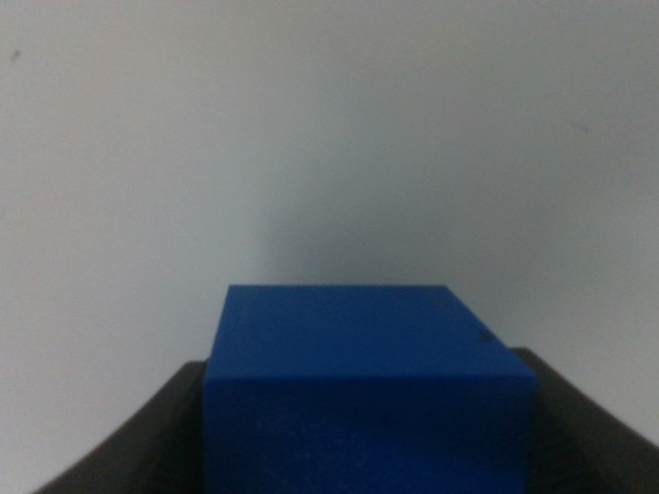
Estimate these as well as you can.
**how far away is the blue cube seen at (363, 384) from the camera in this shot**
The camera is 10.0 centimeters from the blue cube seen at (363, 384).

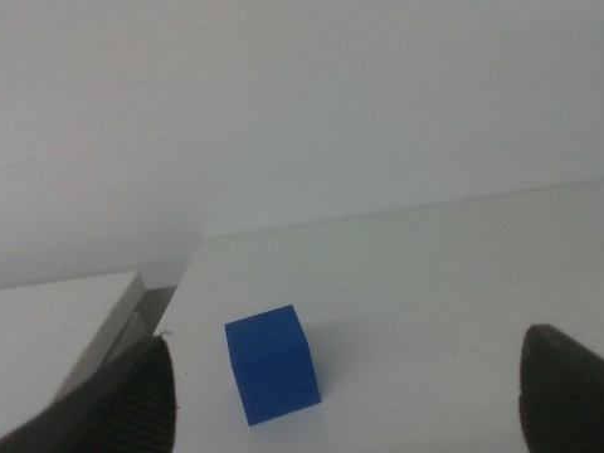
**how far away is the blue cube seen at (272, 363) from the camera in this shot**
The camera is 36.0 centimeters from the blue cube seen at (272, 363).

